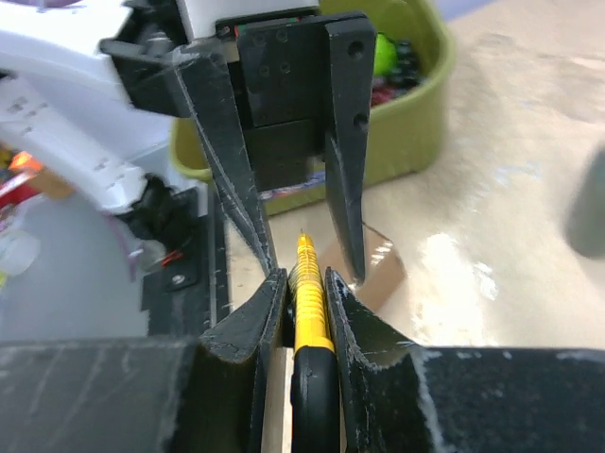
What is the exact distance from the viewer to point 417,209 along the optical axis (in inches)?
20.43

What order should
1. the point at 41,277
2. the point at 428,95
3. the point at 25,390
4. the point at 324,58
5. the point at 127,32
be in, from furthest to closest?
1. the point at 41,277
2. the point at 428,95
3. the point at 127,32
4. the point at 324,58
5. the point at 25,390

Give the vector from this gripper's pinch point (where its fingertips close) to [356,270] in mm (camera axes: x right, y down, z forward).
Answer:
(25, 2, 41)

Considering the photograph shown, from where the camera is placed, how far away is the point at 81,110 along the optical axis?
0.74 meters

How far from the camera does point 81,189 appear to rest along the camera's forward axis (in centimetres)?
48.8

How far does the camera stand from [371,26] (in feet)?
0.51

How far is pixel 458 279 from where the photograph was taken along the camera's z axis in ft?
1.49

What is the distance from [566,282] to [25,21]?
1.820ft

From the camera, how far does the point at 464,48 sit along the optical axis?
62.4 cm

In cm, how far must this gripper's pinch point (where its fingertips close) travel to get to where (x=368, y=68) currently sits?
9.6

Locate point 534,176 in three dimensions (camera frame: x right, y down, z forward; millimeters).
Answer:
(291, -73, 478)

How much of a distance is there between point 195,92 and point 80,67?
0.594ft

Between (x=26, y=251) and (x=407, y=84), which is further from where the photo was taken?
(x=26, y=251)

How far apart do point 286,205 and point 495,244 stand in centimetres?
29.3

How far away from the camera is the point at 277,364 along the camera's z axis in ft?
0.27

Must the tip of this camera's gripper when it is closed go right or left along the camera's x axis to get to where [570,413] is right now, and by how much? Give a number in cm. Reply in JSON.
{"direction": "right", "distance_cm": 2.3}

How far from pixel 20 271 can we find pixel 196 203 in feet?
1.43

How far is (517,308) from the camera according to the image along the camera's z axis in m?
0.42

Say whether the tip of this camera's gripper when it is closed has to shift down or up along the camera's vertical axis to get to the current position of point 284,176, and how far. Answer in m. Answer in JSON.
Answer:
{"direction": "up", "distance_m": 0.052}

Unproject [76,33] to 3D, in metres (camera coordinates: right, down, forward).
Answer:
(-0.167, -0.143, 0.263)

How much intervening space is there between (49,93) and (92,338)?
468 millimetres

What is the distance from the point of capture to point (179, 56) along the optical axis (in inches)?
5.99

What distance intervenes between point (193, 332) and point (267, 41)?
484 millimetres

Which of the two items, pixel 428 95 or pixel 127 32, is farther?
pixel 428 95

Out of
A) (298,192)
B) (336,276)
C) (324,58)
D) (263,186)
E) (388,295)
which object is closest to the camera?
(336,276)

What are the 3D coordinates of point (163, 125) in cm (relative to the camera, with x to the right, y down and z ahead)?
(-31.8, -23.0, 80.1)

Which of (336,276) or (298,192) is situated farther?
(298,192)
